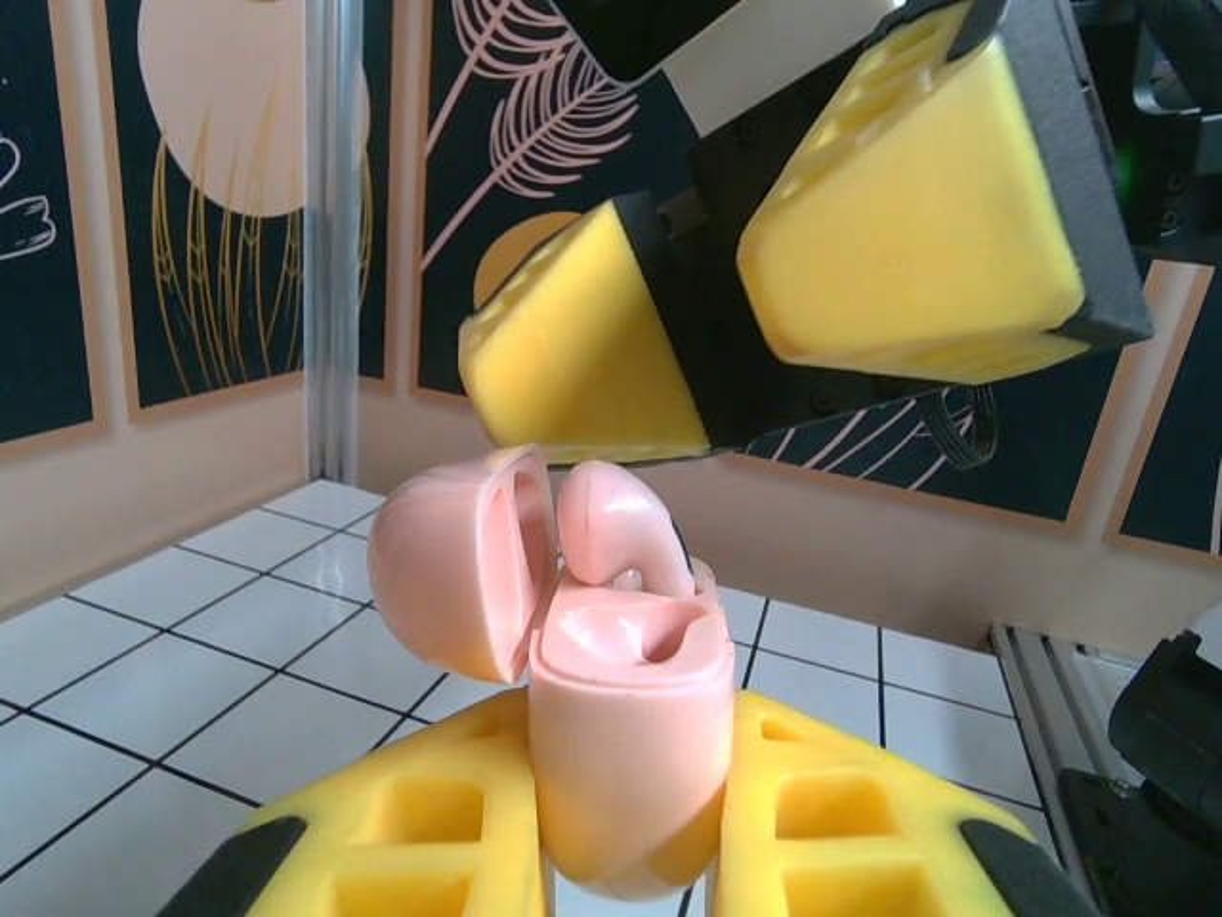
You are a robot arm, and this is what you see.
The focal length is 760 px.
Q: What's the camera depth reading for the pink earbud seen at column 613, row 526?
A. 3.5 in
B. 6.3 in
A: A. 3.5 in
